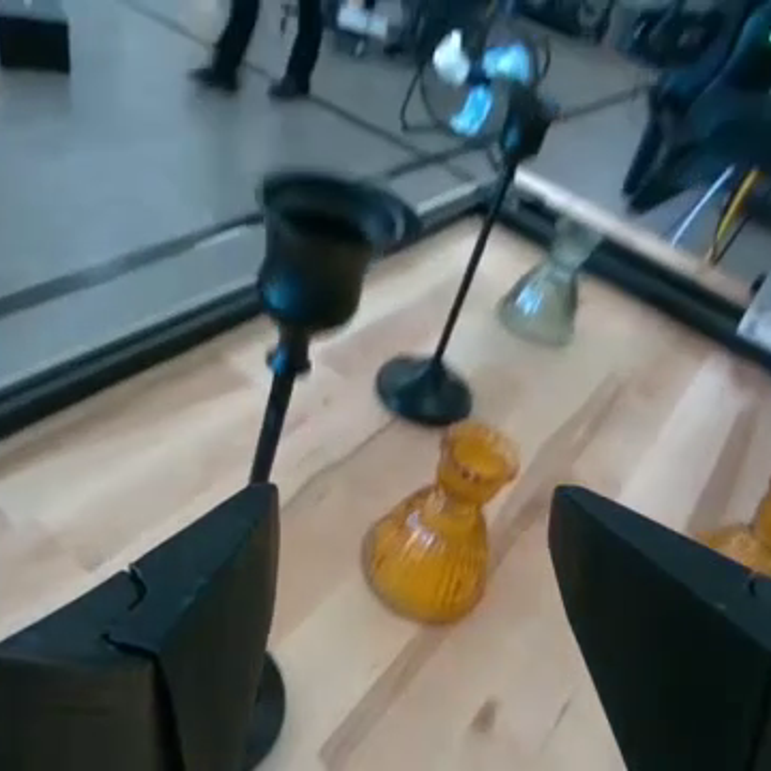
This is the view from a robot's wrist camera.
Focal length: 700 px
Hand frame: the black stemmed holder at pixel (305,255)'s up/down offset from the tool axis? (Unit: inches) Up: 1.3 in
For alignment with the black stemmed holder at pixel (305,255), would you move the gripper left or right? Left
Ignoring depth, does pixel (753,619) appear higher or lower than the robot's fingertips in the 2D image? Lower
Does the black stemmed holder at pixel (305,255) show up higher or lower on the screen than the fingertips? Higher
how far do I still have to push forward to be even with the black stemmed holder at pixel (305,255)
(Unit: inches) Approx. 1.9 in
